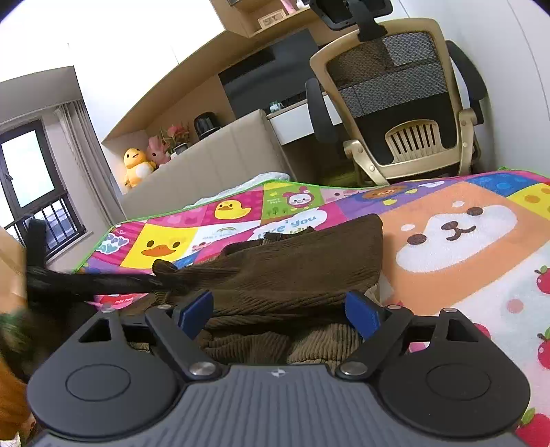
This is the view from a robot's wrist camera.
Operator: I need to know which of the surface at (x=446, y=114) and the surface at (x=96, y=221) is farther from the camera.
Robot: the surface at (x=96, y=221)
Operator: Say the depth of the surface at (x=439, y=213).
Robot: 271 mm
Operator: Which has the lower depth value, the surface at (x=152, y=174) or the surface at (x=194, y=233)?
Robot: the surface at (x=194, y=233)
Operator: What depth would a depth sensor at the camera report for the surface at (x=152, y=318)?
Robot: 78 mm
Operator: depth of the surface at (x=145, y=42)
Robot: 1191 mm
